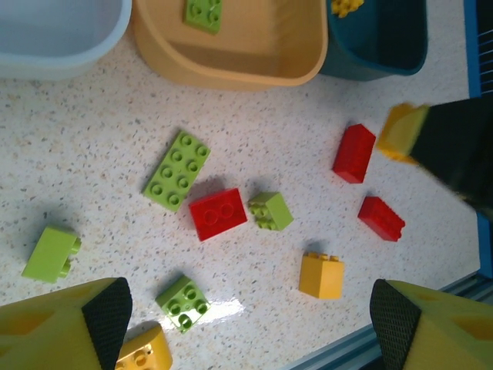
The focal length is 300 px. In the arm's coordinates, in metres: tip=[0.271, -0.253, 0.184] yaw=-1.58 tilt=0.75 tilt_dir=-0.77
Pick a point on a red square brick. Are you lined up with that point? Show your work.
Red square brick: pixel (218, 214)
Where the gripper would land, going straight down: (135, 234)
Error right in the image ≈ 0.063 m
Error up in the image ≈ 0.016 m
Image right, in the arm's axes = (cos(yaw), sin(yaw)) = (cos(-1.58), sin(-1.58)) = (-0.009, -1.000)
Image up, in the arm's axes = (-sin(yaw), cos(yaw)) = (1.000, -0.009)
Move = error right × image right + error up × image up = 0.063 × (-0.009, -1.000) + 0.016 × (1.000, -0.009) = (0.015, -0.063) m
Goal = tip + move = (0.271, -0.253) + (0.015, -0.063) = (0.286, -0.316) m
Length of the move = √(0.015² + (-0.063)²) = 0.065 m
Lined up (within 0.02 m)? 0.065 ≥ 0.02, so no
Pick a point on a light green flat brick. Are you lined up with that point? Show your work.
Light green flat brick: pixel (177, 169)
Where the gripper would land, going straight down: (135, 234)
Error right in the image ≈ 0.031 m
Error up in the image ≈ 0.053 m
Image right, in the arm's axes = (cos(yaw), sin(yaw)) = (cos(-1.58), sin(-1.58)) = (-0.009, -1.000)
Image up, in the arm's axes = (-sin(yaw), cos(yaw)) = (1.000, -0.009)
Move = error right × image right + error up × image up = 0.031 × (-0.009, -1.000) + 0.053 × (1.000, -0.009) = (0.053, -0.031) m
Goal = tip + move = (0.271, -0.253) + (0.053, -0.031) = (0.324, -0.284) m
Length of the move = √(0.053² + (-0.031)²) = 0.061 m
Lined up (within 0.02 m)? 0.061 ≥ 0.02, so no
